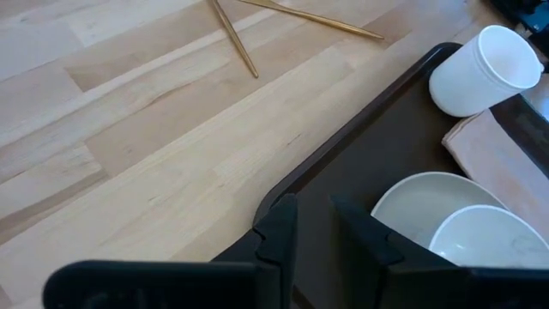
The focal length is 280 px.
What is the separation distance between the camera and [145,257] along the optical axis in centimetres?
24.9

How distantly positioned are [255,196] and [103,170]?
14.9 centimetres

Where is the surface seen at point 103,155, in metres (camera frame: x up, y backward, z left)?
(0.002, -0.268, 0.169)

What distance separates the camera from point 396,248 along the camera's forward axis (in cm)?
6.3

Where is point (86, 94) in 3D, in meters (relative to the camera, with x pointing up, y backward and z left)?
(0.064, -0.282, 0.196)

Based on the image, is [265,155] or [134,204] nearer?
[134,204]

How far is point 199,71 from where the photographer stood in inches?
12.71

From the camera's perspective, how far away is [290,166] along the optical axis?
312 millimetres

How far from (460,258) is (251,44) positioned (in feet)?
1.127

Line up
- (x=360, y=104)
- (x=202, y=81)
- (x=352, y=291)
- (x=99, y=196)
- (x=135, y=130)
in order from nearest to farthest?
(x=352, y=291)
(x=99, y=196)
(x=135, y=130)
(x=202, y=81)
(x=360, y=104)

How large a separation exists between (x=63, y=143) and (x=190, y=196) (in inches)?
5.09

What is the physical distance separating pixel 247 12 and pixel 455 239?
1.196 ft

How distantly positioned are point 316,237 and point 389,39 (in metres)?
0.320

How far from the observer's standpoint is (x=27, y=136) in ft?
0.842

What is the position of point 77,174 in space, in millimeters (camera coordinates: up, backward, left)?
(-16, -257, 186)

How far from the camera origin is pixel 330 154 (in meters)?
0.318

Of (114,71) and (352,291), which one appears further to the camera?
(114,71)

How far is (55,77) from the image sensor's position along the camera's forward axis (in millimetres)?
280

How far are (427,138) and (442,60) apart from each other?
0.140 m

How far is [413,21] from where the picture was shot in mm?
445

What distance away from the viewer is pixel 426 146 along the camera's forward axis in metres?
0.362

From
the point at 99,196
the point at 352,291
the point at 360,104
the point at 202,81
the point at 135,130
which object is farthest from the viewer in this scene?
the point at 360,104

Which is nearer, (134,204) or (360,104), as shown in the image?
(134,204)
